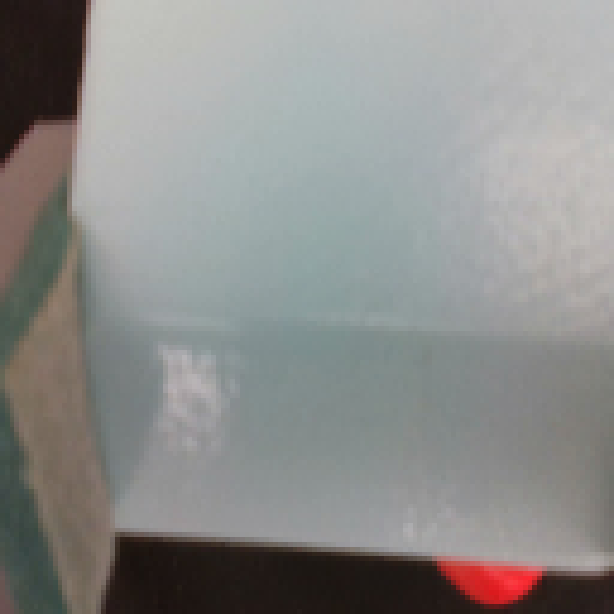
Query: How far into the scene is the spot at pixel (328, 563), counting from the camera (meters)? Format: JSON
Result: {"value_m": 0.247}
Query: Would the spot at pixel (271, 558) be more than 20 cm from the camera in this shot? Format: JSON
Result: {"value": true}
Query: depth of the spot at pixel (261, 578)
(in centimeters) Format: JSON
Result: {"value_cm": 24.8}
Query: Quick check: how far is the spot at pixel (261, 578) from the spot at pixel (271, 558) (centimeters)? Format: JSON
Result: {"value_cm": 0.8}
